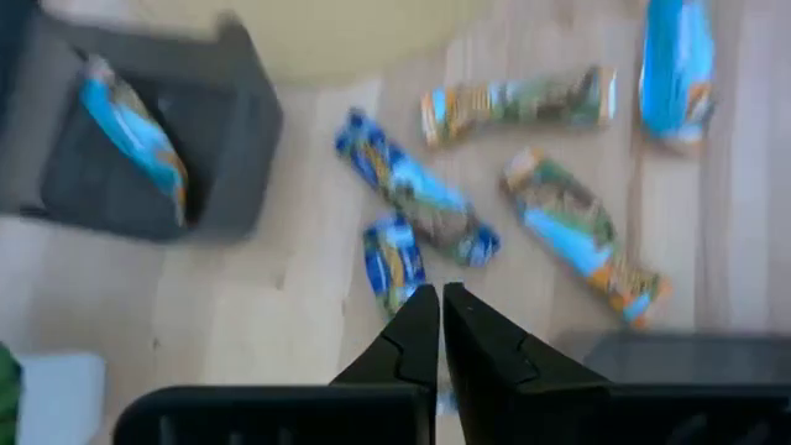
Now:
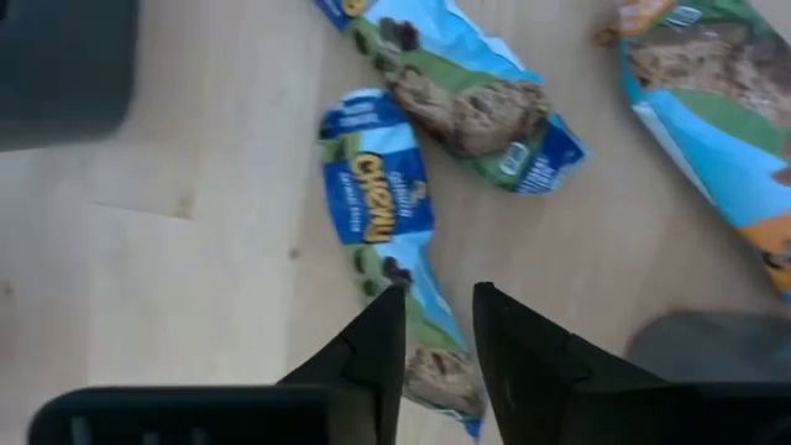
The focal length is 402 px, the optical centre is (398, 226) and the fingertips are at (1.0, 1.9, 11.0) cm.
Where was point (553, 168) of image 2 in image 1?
[484, 251]
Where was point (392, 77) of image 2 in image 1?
[401, 210]
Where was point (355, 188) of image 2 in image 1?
[384, 265]
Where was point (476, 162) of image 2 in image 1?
[446, 250]
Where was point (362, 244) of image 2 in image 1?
[388, 295]
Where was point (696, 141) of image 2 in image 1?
[557, 234]
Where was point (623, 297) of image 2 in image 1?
[539, 323]
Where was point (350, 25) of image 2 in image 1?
[380, 185]
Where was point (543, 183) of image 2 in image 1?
[480, 259]
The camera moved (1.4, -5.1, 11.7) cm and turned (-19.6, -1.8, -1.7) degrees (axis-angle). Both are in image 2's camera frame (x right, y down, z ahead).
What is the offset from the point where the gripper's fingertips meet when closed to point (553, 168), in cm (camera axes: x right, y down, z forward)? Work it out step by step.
In image 1: (484, 251)
Lens distortion: small
Without the rotation = (484, 251) rotated by (19.6, 1.8, 1.7) degrees = (502, 113)
Shift in y = 113 − 168 = -55 px
Pixels from centre = 113 − 226 = -113 px
Depth = (focal length × move down − pixels from centre × move ahead) ÷ shift = (402 × (-5.1) − (-113) × 11.7) ÷ (-55) = (-2050.2 − (-1322.1)) ÷ (-55) = -728.1 ÷ (-55) = 13.2 cm
Right of the camera = (x − centre x) × depth ÷ focal length = (553 − 398) × 13.2 ÷ 402 = 5.1 cm
Down from the camera = (y − centre y) × depth ÷ focal length = (168 − 226) × 13.2 ÷ 402 = -1.9 cm
From the fingertips = (right, down, depth) − fingertips = (5.1, -1.9, 13.2) − (1.0, 1.9, 11.0) = (4.1, -3.8, 2.2) cm
Between the fingers? no
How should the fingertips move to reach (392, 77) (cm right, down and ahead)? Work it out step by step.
In image 1: (401, 210)
Lens distortion: small
Without the rotation = (401, 210) rotated by (19.6, 1.8, 1.7) degrees = (417, 65)
Shift in x = 417 − 392 = 25 px
Pixels from centre = 417 − 398 = 19 px
Depth = (focal length × move right − pixels from centre × move ahead) ÷ shift = (402 × 1.4 − 19 × 11.7) ÷ 25 = (562.8 − 222.3) ÷ 25 = 340.5 ÷ 25 = 13.6 cm
Right of the camera = (x − centre x) × depth ÷ focal length = (392 − 398) × 13.6 ÷ 402 = -0.2 cm
Down from the camera = (y − centre y) × depth ÷ focal length = (77 − 226) × 13.6 ÷ 402 = -5.0 cm
From the fingertips = (right, down, depth) − fingertips = (-0.2, -5.0, 13.6) − (1.0, 1.9, 11.0) = (-1.2, -6.9, 2.6) cm
Between the fingers? no
